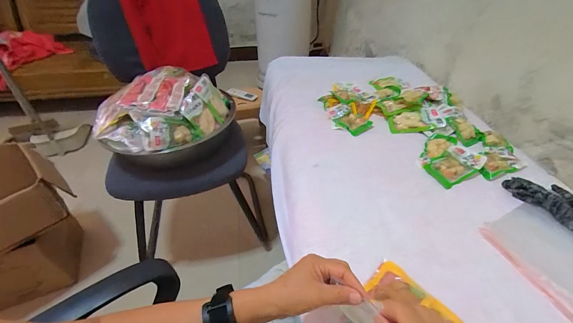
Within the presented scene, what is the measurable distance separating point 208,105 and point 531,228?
2.441 ft

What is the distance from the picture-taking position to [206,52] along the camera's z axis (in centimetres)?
88.2

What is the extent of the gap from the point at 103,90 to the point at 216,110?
1302mm

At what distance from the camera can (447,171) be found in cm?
60.2

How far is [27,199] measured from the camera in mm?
743

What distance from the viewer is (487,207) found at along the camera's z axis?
0.545 meters

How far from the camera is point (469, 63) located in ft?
2.934

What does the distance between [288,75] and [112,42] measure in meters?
0.611

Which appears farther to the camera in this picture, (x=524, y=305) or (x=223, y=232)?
(x=223, y=232)

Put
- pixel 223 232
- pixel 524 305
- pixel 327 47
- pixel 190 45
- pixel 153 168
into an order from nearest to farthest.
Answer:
1. pixel 524 305
2. pixel 153 168
3. pixel 190 45
4. pixel 223 232
5. pixel 327 47

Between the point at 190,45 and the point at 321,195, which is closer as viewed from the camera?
the point at 321,195

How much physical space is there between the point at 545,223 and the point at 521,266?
0.138 metres

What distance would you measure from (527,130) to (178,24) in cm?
98.5

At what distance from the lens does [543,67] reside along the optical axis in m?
0.655

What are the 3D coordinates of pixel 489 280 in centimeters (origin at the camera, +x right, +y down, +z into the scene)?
(32.5, 19.0, 44.3)

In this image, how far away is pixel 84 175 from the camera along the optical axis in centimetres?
142.3

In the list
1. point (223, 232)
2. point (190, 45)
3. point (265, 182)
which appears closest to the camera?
point (190, 45)

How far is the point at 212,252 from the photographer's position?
118.0 cm

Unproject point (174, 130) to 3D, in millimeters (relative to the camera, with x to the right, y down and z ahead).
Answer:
(-281, -78, 697)

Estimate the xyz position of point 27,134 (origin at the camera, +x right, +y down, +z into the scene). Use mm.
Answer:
(-1305, -136, 1394)

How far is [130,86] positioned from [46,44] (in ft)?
5.055

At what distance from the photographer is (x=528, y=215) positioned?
52.8 cm
